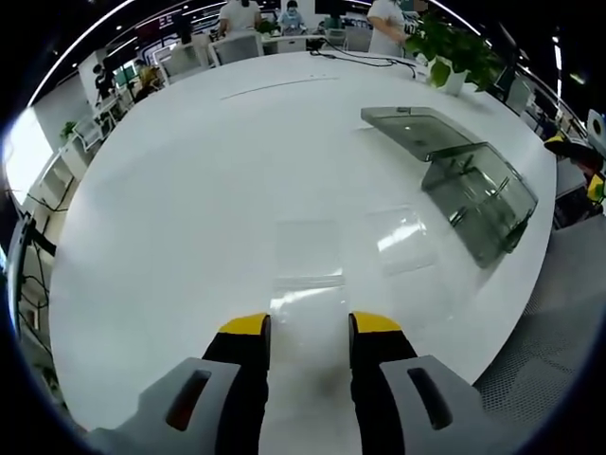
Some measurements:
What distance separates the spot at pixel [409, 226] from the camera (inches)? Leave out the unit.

6.3

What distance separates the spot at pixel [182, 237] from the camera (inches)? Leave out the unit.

6.1

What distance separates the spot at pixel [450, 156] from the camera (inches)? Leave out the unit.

6.7

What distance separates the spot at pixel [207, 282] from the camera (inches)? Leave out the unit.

5.3

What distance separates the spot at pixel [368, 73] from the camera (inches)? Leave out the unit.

17.8

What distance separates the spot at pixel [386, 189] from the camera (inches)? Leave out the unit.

7.2

